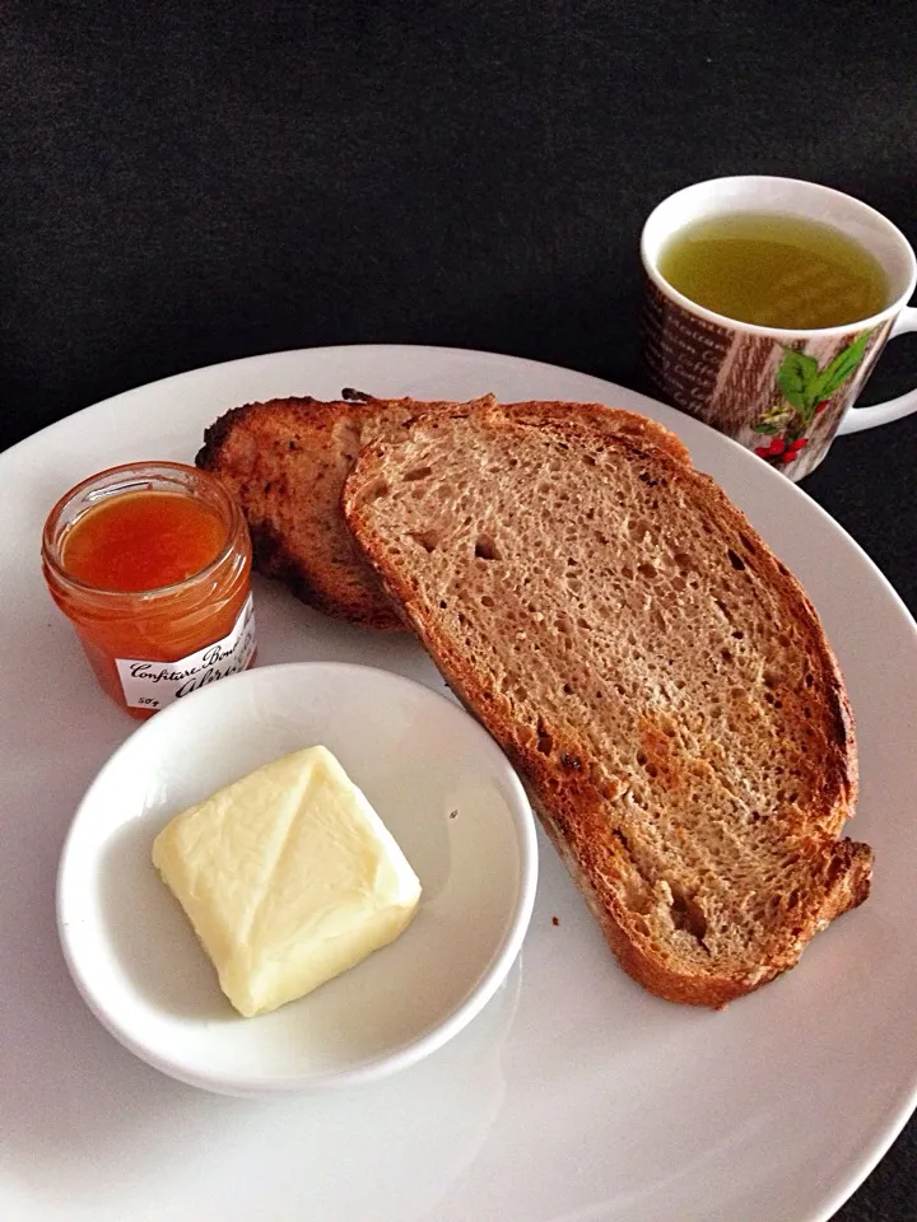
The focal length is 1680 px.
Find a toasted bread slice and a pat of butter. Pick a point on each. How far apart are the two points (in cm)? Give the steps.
Toasted bread slice: at (629, 682), depth ≈ 34.2 cm
Pat of butter: at (288, 880), depth ≈ 30.4 cm
Offset across the image ≈ 7.4 cm
Depth offset = 34.2 - 30.4 = 3.8 cm
Straight-line distance = sqrt(offset across the image^2 + depth offset^2) = sqrt(7.4^2 + 3.8^2) = 8.3 cm
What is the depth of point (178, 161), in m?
0.405
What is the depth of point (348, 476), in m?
0.361
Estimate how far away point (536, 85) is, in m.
0.412
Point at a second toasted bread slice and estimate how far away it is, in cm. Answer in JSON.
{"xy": [315, 471], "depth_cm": 36.9}
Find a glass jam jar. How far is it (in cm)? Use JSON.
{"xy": [152, 579], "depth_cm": 33.9}
